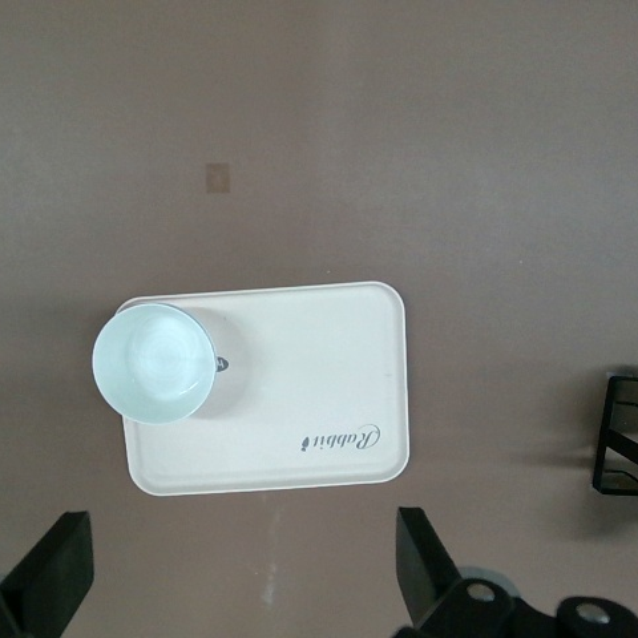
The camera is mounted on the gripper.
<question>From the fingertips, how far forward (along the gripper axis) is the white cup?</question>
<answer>The forward distance from the fingertips along the gripper's axis to the white cup is 0.379 m.</answer>
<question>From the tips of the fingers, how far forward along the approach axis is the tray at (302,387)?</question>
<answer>In the pointing direction, the distance still to close between the jaws and the tray is 0.392 m.</answer>
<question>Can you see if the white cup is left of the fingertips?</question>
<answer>Yes.</answer>
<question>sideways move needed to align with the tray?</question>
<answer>The off-center distance of the tray from the gripper centerline is 0.035 m to the right.</answer>
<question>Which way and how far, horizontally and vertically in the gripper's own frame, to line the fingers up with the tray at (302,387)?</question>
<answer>The sideways and vertical offset from the gripper's axis to the tray at (302,387) is 0.035 m to the right and 0.040 m down.</answer>
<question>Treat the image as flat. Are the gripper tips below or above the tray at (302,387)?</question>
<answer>In the image, the gripper tips are below the tray at (302,387).</answer>
